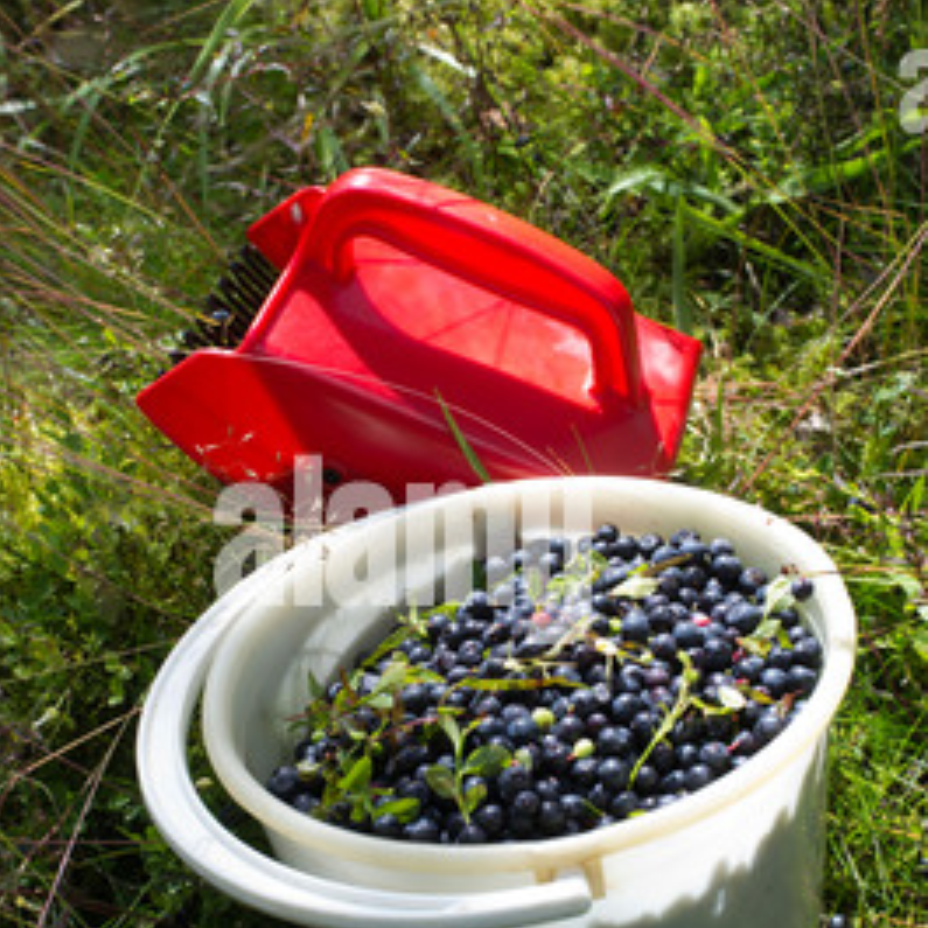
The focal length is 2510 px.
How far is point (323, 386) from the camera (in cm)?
118.8
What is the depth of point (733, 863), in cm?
96.3
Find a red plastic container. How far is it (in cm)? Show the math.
Pixel: (425, 351)
Edges: (166, 372), (698, 358)
Size in the image = √((698 − 166)² + (372 − 358)²) = 532 px
Physical size ≈ 25.5 cm
Distance = focal length × physical size / size in the image = 2510 × 25.5 / 532 = 120.3 cm
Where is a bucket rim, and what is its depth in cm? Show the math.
Pixel: (548, 845)
Edges: (218, 775), (856, 635)
Size in the image = √((856 − 218)² + (775 − 635)²) = 653 px
Physical size ≈ 24.6 cm
Distance = focal length × physical size / size in the image = 2510 × 24.6 / 653 = 94.6 cm
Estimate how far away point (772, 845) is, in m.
0.979
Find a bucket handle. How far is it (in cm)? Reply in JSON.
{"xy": [271, 873], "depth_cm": 94.0}
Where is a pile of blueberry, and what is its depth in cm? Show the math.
Pixel: (558, 695)
Edges: (271, 786), (810, 590)
Size in the image = √((810 − 271)² + (786 − 590)²) = 574 px
Physical size ≈ 23.4 cm
Distance = focal length × physical size / size in the image = 2510 × 23.4 / 574 = 102.3 cm
